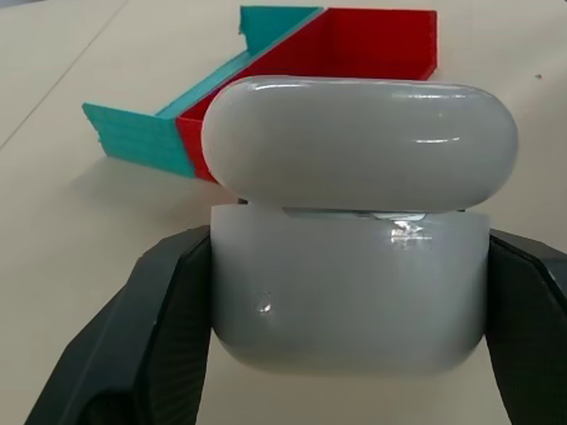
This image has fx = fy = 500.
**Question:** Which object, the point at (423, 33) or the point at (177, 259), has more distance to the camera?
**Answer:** the point at (423, 33)

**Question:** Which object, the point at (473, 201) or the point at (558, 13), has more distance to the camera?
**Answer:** the point at (558, 13)

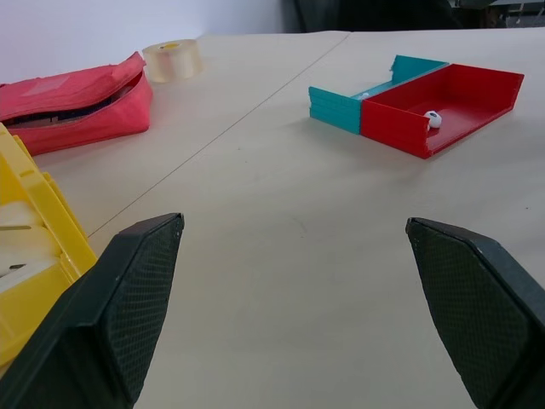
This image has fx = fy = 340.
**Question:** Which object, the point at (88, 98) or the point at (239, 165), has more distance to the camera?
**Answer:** the point at (88, 98)

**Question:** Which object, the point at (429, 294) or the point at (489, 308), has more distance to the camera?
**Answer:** the point at (429, 294)

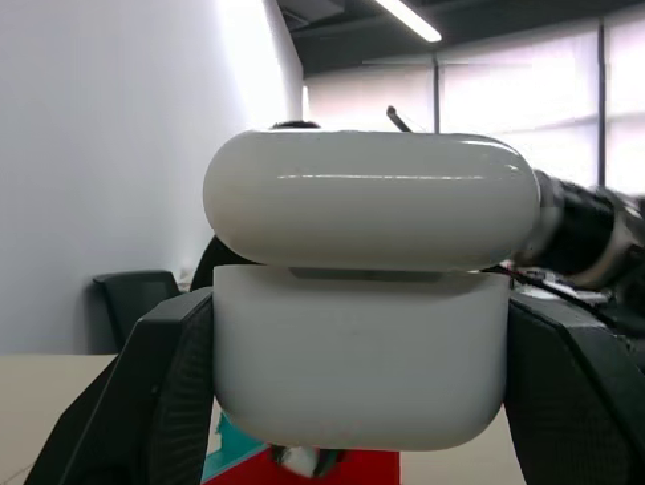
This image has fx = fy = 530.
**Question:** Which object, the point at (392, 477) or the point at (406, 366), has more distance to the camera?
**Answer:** the point at (392, 477)

